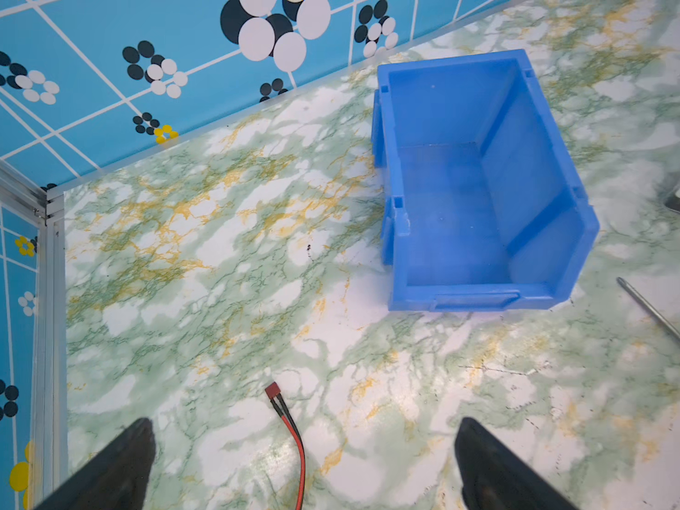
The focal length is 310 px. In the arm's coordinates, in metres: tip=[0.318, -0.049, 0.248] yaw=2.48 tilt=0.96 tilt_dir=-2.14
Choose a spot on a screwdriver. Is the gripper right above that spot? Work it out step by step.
Screwdriver: at (649, 307)
Going straight down, the gripper lands at: (331, 432)
Gap right in the picture ≈ 0.325 m
Gap up in the picture ≈ 0.098 m
Picture right, in the arm's axes = (cos(yaw), sin(yaw)) = (cos(2.48), sin(2.48)) = (-0.789, 0.614)
Picture up, in the arm's axes = (-sin(yaw), cos(yaw)) = (-0.614, -0.789)
Move = gap right × picture right + gap up × picture up = 0.325 × (-0.789, 0.614) + 0.098 × (-0.614, -0.789) = (-0.317, 0.122) m
Target = tip + move = (0.318, -0.049) + (-0.317, 0.122) = (0.001, 0.073) m
Distance to move = √((-0.317)² + 0.122²) = 0.340 m
Lined up (within 0.02 m)? 0.340 ≥ 0.02, so no
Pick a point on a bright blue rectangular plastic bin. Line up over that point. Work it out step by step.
Bright blue rectangular plastic bin: at (490, 228)
Going straight down, the gripper lands at: (331, 432)
Gap right in the picture ≈ 0.198 m
Gap up in the picture ≈ 0.196 m
Picture right, in the arm's axes = (cos(yaw), sin(yaw)) = (cos(2.48), sin(2.48)) = (-0.789, 0.614)
Picture up, in the arm's axes = (-sin(yaw), cos(yaw)) = (-0.614, -0.789)
Move = gap right × picture right + gap up × picture up = 0.198 × (-0.789, 0.614) + 0.196 × (-0.614, -0.789) = (-0.277, -0.033) m
Target = tip + move = (0.318, -0.049) + (-0.277, -0.033) = (0.041, -0.082) m
Distance to move = √((-0.277)² + (-0.033)²) = 0.279 m
Lined up to begin with (within 0.02 m)? 0.279 ≥ 0.02, so no
